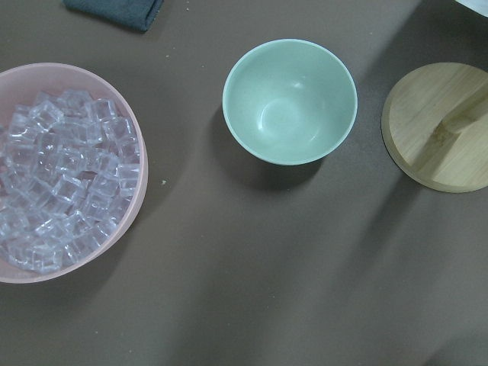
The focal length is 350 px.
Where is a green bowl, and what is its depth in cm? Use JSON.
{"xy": [290, 97], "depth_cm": 40.4}
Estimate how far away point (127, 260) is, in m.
0.385
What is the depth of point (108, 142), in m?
0.350
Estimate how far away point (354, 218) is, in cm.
38.4
